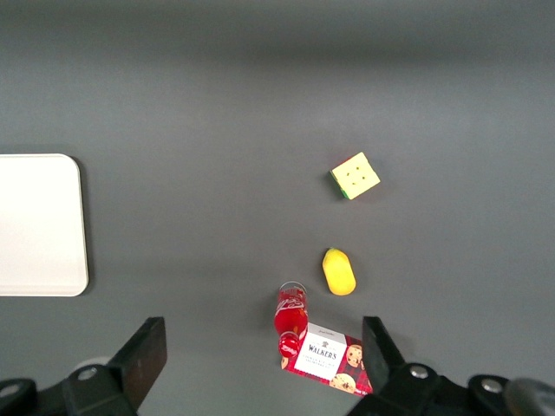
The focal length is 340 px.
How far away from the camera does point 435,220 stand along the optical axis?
0.592 meters

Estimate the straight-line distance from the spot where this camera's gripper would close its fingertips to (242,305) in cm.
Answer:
49.0

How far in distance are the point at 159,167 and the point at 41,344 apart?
426mm

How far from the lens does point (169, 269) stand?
62.1 cm

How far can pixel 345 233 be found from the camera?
60.1 cm

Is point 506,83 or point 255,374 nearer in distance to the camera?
point 506,83

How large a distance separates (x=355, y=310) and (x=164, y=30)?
1.979 ft

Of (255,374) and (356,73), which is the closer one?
(356,73)

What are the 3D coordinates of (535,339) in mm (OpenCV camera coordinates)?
(468, 242, 611)

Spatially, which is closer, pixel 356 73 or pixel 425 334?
pixel 356 73

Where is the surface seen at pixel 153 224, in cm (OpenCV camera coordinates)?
(-23.4, 2.9, 61.2)

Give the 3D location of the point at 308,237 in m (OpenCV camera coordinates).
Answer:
(0.048, 0.053, 0.604)

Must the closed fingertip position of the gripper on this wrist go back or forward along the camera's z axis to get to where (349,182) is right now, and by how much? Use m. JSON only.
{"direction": "forward", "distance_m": 0.380}

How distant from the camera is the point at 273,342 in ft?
2.065

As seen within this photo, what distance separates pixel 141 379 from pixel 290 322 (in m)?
0.381

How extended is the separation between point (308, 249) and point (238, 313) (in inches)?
7.08

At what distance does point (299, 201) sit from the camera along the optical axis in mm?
598

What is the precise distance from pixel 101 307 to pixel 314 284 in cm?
40.9

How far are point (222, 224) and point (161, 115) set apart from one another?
0.727ft

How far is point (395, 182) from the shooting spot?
58.8 centimetres

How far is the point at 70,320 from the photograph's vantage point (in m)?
0.640

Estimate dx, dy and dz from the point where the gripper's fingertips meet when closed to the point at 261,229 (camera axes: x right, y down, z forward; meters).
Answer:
(-0.027, -0.016, 0.451)

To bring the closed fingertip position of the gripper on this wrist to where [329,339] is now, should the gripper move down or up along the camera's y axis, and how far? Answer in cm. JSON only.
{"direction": "down", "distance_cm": 17.8}

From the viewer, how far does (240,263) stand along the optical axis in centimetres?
61.4

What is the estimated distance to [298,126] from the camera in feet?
1.914
